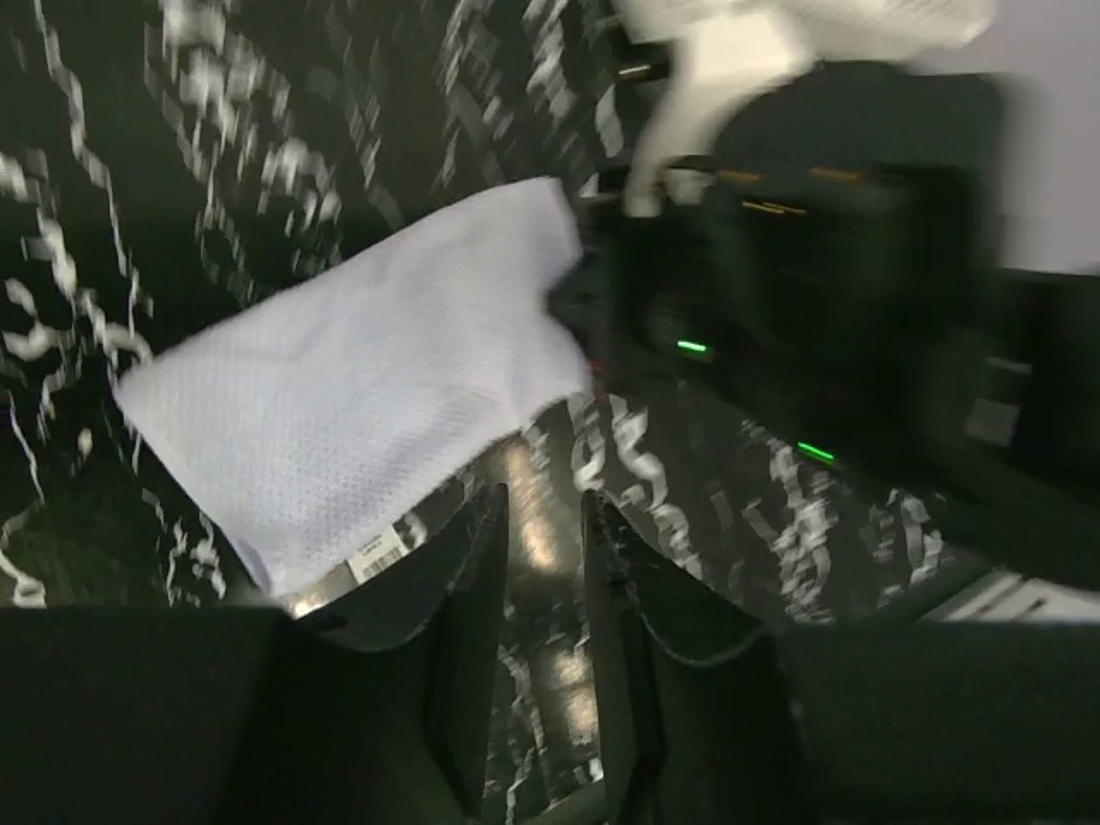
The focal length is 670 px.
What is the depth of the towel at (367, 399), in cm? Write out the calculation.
Physical size ≈ 19.9 cm
Opposite edges: (190, 493), (544, 306)
Size in the image = √((544 - 190)² + (493 - 306)²) = 400 px
Depth = focal length × physical size / size in the image = 670 × 19.9 / 400 = 33.3 cm
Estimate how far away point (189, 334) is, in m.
0.321
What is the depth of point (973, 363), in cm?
16.3
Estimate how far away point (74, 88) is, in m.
0.310
